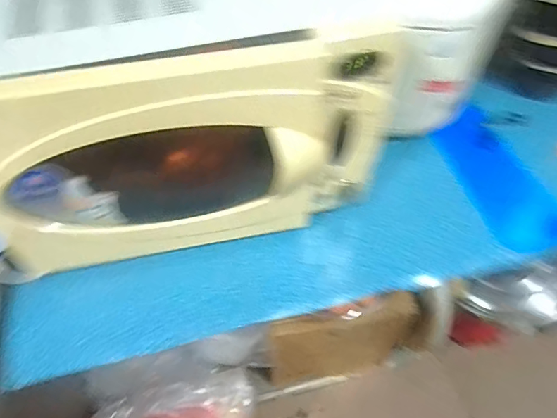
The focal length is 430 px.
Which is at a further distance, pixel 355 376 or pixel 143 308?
pixel 355 376

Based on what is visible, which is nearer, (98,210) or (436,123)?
(98,210)

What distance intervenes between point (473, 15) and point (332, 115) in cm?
30.0

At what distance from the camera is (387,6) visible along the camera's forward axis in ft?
2.10

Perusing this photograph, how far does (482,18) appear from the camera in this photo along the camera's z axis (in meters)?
0.67

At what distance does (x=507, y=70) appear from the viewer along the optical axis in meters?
0.89

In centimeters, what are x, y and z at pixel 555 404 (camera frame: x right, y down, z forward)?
(96.3, 68.6, 147.0)

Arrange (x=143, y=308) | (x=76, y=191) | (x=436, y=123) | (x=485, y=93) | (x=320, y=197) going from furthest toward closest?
(x=485, y=93)
(x=436, y=123)
(x=320, y=197)
(x=143, y=308)
(x=76, y=191)

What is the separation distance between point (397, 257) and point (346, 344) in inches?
19.06

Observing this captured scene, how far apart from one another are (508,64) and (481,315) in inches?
28.23

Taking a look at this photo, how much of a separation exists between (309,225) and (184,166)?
8.61 inches

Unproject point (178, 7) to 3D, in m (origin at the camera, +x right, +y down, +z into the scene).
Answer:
(-0.124, -0.246, 0.551)

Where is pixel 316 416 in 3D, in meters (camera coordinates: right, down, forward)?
(0.111, 0.614, 1.218)

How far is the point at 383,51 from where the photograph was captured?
511mm

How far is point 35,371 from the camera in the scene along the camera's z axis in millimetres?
537

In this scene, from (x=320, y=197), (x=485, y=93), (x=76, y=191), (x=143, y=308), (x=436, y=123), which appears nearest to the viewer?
(x=76, y=191)

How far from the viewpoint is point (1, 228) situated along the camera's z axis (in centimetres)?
60.0

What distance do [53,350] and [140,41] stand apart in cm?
41.7

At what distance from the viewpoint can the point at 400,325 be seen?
105.2 cm

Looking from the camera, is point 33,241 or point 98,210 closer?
point 98,210

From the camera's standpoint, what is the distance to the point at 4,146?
1.488 feet

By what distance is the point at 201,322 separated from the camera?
59.0 cm

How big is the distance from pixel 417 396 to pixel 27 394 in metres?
1.14
